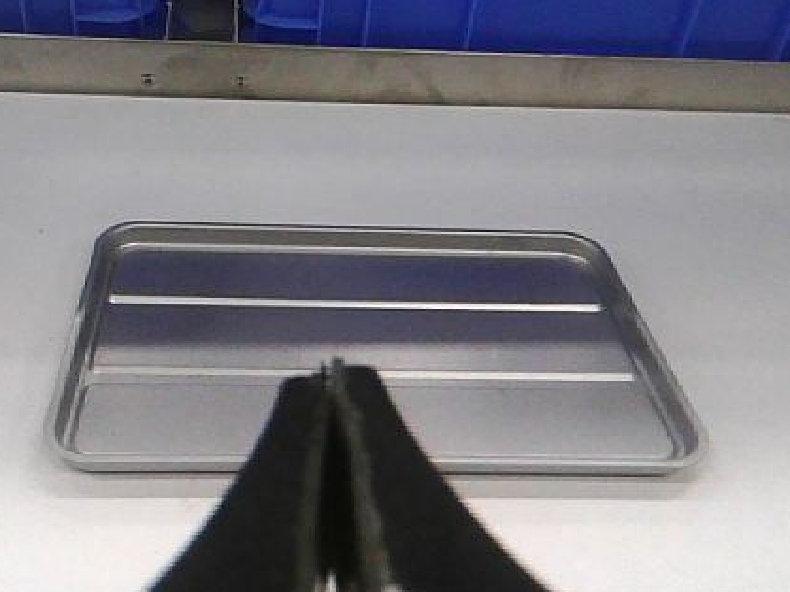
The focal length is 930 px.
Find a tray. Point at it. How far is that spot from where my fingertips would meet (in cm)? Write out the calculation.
Where the fingertips would meet: at (338, 442), depth ≈ 11.7 cm
Tray: at (515, 355), depth ≈ 38.4 cm
Ahead = object depth - fingertip depth = 38.4 - 11.7 = 26.7 cm
Right of the fingertips ≈ 8.0 cm
Down from the fingertips ≈ 3.7 cm
Straight-line distance = sqrt(ahead^2 + right^2 + down^2) = sqrt(26.7^2 + 8.0^2 + 3.7^2) = 28.1 cm
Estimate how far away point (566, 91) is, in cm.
59.8
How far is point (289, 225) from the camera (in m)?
0.443
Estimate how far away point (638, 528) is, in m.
0.317
